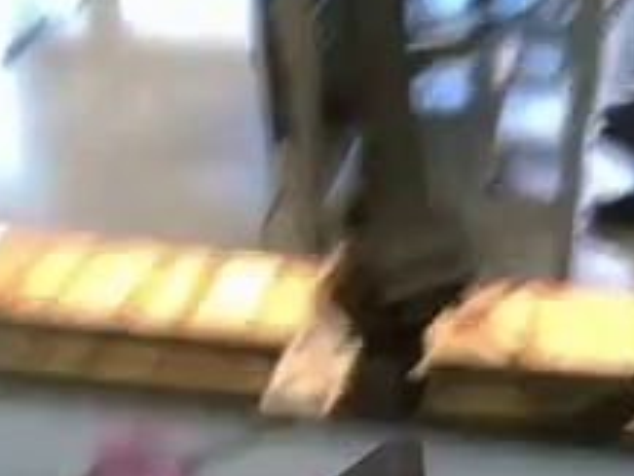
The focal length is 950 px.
Q: The surface at (109, 86) from the surface at (7, 36), distance (centimetres)? Format: JSON
A: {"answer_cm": 58}
Q: Q: distance between the surface at (156, 36) and the surface at (471, 135) (centimetres)? Format: JSON
A: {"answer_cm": 139}
Q: distance camera the surface at (156, 36)
Measure in centimetres. Format: JSON
A: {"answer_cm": 355}
Q: depth of the surface at (7, 36)
Measure in centimetres. Format: JSON
A: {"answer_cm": 357}
